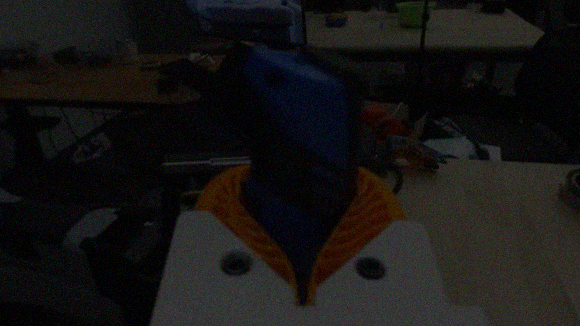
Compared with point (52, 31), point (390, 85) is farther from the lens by forty-four centimetres.
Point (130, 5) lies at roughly two hundred eighty-five centimetres from the camera.
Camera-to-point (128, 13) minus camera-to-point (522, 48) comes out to ninety-five centimetres.
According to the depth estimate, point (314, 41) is two hundred five centimetres from the camera.
